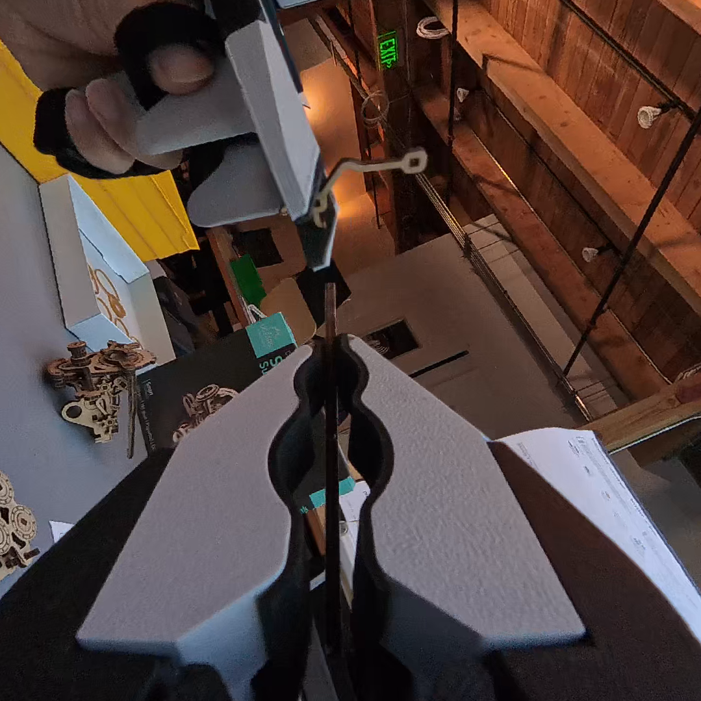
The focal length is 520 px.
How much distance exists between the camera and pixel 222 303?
243.8cm

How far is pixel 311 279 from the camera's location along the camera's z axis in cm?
243.9

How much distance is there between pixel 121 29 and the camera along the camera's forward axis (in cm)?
18.5

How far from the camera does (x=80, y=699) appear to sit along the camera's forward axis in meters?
0.06

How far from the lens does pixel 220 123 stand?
17.8cm

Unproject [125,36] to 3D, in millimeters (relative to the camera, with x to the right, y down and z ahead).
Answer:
(-77, -105, 185)

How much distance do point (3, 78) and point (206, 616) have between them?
525 millimetres

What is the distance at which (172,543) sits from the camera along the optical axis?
74 millimetres

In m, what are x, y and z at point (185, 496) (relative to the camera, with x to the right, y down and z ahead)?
(-0.027, 0.024, 0.082)

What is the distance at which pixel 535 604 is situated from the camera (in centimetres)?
6.6

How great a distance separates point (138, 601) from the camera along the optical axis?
0.07m

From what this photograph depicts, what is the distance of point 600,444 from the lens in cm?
72.8

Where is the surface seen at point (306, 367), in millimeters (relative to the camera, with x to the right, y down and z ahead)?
(-10, 5, 119)
